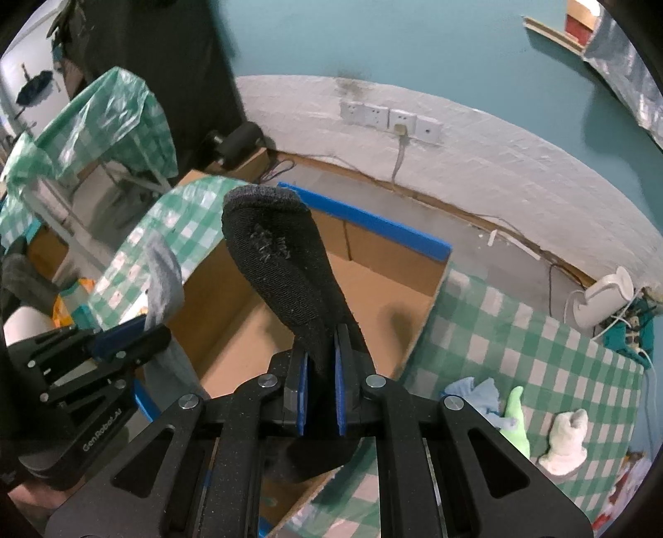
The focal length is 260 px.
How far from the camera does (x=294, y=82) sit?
73.0cm

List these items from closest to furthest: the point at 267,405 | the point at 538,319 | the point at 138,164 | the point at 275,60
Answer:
the point at 267,405 → the point at 538,319 → the point at 138,164 → the point at 275,60

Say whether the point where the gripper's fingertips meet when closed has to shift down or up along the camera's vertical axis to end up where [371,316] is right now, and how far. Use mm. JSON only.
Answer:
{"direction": "down", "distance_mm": 24}

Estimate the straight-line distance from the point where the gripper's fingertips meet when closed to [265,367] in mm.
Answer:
205

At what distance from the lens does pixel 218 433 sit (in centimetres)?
6.6

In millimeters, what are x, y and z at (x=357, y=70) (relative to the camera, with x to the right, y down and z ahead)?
(109, -591, 589)

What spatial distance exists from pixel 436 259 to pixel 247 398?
8.77 inches

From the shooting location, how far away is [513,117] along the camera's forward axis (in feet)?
1.434

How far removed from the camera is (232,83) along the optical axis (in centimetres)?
82.3

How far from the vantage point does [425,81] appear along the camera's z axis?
1.690 feet

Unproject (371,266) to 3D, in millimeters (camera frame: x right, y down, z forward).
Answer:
(68, -2, 337)

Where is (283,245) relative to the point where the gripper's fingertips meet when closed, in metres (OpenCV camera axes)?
(-0.014, -0.044, -0.044)

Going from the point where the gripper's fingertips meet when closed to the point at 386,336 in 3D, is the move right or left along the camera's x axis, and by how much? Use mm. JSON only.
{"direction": "right", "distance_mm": 78}

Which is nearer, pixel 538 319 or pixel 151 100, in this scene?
pixel 538 319

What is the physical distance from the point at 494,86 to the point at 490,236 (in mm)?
527

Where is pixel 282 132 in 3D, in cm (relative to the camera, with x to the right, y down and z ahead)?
(-16.4, -58.2, 97.8)

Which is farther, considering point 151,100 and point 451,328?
point 151,100

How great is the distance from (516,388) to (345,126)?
0.885m

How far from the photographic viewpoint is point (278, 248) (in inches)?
3.35

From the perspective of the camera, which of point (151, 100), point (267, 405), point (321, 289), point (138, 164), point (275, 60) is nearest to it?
point (267, 405)

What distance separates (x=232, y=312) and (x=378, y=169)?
0.780 metres

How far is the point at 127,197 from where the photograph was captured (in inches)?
46.78

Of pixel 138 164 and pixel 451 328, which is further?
pixel 138 164

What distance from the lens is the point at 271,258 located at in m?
0.085

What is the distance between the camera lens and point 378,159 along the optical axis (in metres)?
0.849

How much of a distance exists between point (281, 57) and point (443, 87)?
54.5 centimetres

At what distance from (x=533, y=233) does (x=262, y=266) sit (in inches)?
38.07
